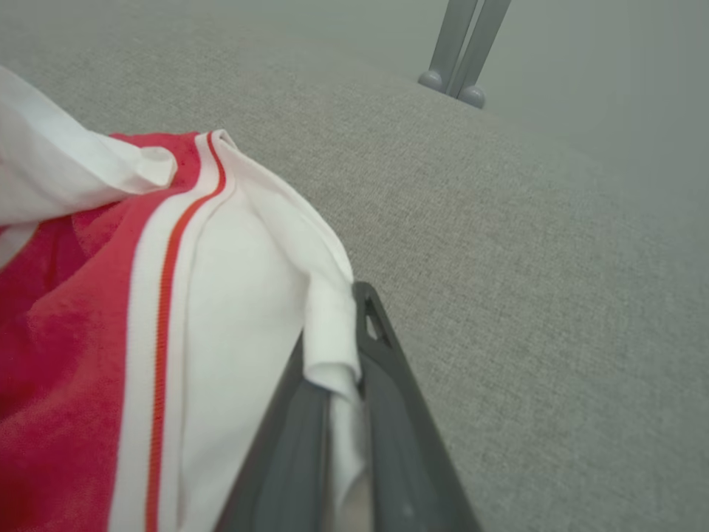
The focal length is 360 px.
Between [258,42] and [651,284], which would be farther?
[258,42]

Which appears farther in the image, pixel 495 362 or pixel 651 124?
pixel 651 124

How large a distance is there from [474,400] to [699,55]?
531mm

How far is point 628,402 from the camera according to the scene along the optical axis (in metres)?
0.155

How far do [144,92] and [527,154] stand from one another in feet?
0.846

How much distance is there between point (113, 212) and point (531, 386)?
183 millimetres

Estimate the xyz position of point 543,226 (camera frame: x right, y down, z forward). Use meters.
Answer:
(0.105, -0.022, 0.209)

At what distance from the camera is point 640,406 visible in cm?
15.5

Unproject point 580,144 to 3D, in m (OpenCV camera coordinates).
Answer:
(0.331, -0.178, 0.545)

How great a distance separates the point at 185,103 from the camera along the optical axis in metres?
0.218

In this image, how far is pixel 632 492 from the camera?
13.5cm

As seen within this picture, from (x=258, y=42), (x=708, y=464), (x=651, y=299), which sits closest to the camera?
(x=708, y=464)

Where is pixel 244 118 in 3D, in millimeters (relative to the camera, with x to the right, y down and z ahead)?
(-68, -90, 218)

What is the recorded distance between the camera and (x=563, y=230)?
210 mm

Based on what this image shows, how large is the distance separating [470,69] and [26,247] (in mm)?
585

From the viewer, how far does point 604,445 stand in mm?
143

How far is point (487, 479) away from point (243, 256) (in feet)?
0.394

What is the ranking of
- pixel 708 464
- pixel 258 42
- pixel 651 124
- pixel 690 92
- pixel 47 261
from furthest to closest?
pixel 651 124 > pixel 690 92 > pixel 258 42 > pixel 708 464 > pixel 47 261

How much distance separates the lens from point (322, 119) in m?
0.230

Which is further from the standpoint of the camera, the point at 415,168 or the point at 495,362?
the point at 415,168

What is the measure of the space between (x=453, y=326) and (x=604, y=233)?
12.5cm

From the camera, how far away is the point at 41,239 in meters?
0.129

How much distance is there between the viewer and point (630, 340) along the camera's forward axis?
0.568ft
